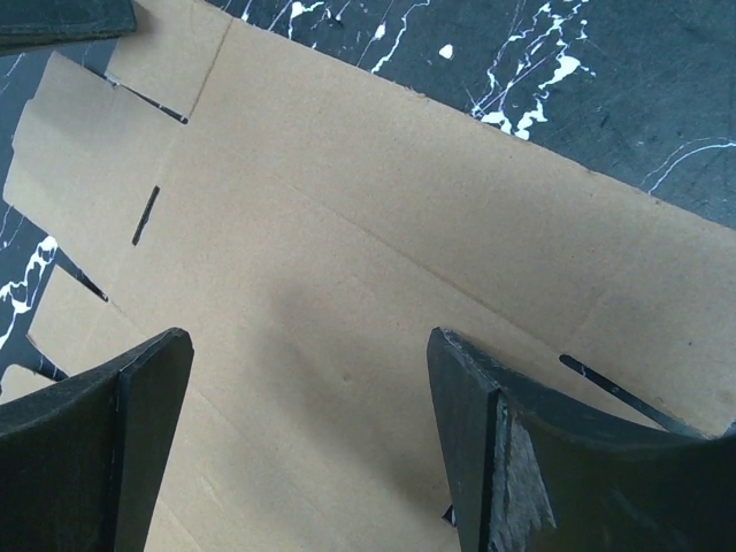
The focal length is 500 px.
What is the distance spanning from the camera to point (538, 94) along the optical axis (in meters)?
0.15

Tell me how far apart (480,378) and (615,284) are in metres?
0.06

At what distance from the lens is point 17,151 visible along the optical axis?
27.6 cm

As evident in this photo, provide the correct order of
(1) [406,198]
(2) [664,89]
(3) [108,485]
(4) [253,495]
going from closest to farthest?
(3) [108,485], (2) [664,89], (1) [406,198], (4) [253,495]

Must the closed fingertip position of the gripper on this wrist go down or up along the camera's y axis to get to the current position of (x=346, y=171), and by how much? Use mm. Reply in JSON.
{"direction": "up", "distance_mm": 55}

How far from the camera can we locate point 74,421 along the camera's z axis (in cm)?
7.8

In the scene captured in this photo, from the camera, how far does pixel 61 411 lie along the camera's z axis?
7.9cm

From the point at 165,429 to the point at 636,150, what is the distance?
0.14m

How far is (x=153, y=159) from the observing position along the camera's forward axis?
8.69 inches

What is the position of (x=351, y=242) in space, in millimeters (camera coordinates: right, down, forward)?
(-6, -12, 173)

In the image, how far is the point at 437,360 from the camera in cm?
13.9

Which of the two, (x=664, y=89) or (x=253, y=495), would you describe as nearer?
(x=664, y=89)

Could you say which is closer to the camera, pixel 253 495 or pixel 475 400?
pixel 475 400

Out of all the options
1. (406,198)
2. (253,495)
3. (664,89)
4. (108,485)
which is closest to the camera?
(108,485)

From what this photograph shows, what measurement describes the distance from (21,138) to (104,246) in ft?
0.35

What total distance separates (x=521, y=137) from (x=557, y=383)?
0.07 meters

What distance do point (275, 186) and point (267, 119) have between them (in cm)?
2.8

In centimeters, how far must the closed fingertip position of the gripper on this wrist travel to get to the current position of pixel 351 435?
4.2

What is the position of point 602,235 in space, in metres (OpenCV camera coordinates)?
(0.063, -0.011, 0.138)

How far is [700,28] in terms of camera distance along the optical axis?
132 millimetres

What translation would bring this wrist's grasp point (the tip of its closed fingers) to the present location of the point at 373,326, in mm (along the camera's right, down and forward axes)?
(20, -2, 19)

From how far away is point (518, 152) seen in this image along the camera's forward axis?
150 mm

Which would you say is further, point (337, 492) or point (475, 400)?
point (337, 492)

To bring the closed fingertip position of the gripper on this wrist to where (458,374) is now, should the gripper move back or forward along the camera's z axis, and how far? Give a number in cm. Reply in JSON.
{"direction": "back", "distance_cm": 3.1}

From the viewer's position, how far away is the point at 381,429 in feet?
0.54

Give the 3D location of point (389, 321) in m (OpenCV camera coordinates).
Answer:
(0.007, 0.015, 0.164)

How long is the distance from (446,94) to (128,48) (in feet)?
0.55
